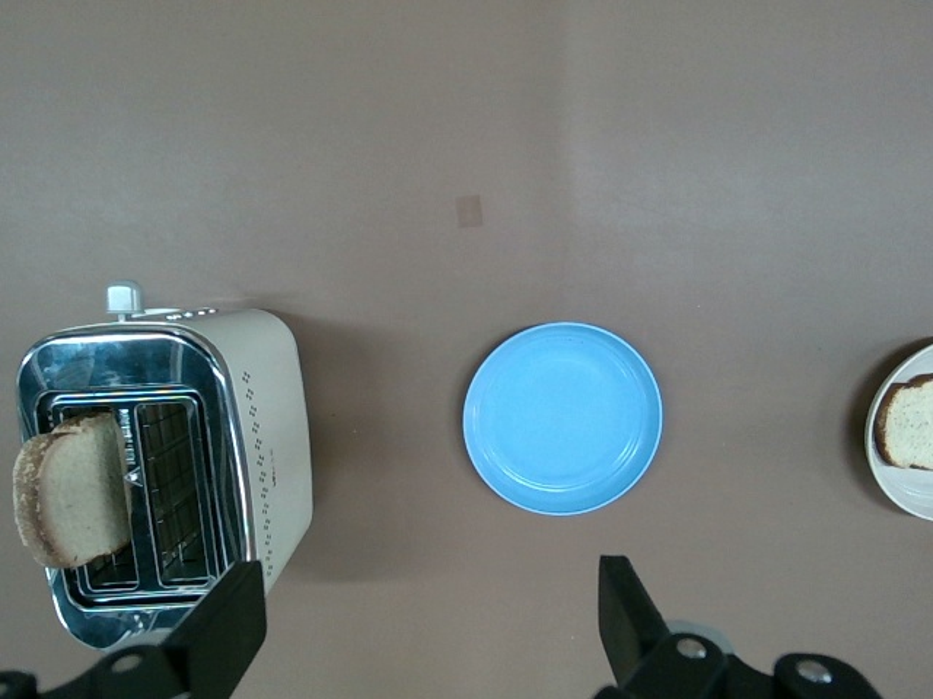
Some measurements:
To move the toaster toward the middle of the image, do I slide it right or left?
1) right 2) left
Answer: 1
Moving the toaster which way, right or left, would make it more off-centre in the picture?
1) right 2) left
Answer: 2
